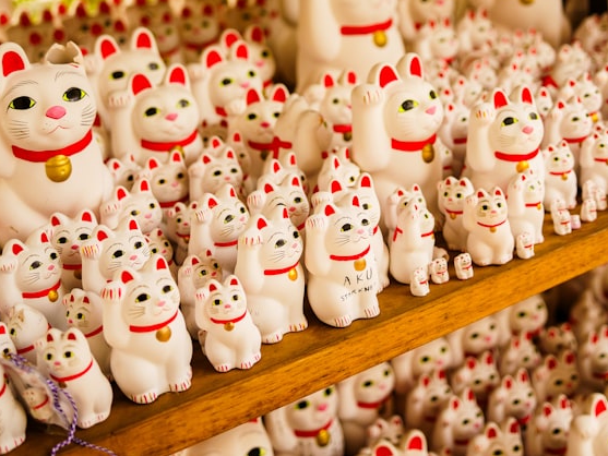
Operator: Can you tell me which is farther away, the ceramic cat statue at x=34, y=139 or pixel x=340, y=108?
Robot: Pixel x=340, y=108 is deeper.
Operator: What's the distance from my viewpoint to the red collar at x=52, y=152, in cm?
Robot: It's roughly 174.0 cm from the lens.
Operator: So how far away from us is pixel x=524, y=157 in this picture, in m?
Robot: I'd say 1.857 m.
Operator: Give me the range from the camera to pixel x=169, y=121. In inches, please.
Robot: 77.2 in, roughly.
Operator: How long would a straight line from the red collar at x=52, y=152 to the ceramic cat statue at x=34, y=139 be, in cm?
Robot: About 4.3 cm.
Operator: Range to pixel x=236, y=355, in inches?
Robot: It's roughly 63.8 in from the lens.
